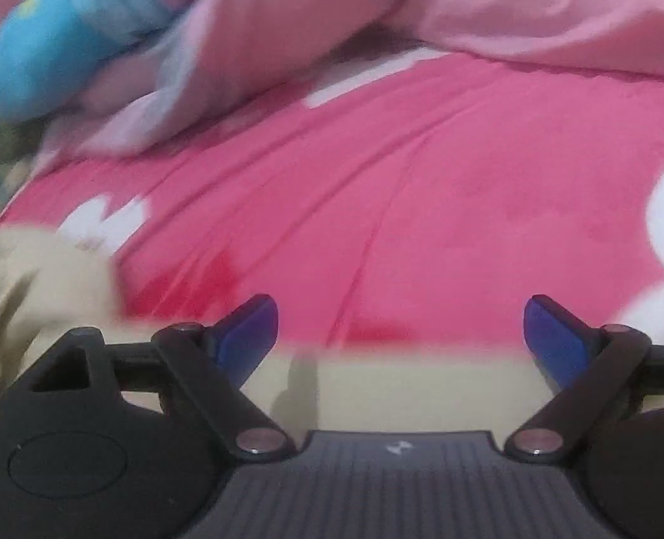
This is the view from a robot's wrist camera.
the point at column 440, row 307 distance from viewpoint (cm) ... 22.9
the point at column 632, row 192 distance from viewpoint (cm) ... 20.4
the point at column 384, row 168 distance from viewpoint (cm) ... 30.5
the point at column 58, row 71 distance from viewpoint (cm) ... 45.7
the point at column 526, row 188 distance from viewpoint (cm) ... 24.1
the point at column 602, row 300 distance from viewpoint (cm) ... 18.8
